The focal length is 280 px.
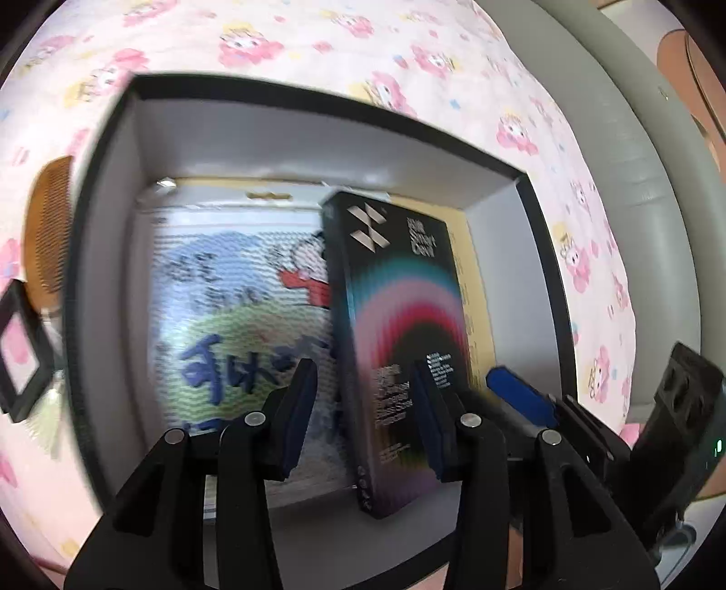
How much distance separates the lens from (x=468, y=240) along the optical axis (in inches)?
10.45

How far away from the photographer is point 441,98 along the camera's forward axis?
1.027 feet

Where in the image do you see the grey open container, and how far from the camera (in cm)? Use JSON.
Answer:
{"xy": [295, 135], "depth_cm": 13.3}

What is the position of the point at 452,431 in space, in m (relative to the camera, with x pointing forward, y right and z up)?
(0.076, 0.028, -0.042)

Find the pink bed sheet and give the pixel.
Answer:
(317, 41)

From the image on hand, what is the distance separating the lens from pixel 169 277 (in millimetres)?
117

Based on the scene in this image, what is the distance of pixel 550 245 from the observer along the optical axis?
7.86 inches

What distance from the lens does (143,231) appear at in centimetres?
11.3

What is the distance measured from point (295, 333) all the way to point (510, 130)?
437 mm

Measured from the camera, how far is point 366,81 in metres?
0.260

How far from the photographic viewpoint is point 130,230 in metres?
0.106

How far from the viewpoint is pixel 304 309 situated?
0.148m

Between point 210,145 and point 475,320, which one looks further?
point 475,320

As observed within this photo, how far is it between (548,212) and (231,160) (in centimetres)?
38.9

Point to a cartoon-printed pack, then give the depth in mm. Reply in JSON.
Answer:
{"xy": [236, 309], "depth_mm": 132}

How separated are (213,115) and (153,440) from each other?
0.537 ft

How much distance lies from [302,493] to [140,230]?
0.557ft

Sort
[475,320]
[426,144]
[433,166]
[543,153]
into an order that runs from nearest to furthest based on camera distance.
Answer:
[426,144], [433,166], [475,320], [543,153]

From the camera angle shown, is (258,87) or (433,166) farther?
(433,166)

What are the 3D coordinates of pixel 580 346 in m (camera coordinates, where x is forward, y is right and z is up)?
(0.281, 0.289, -0.066)
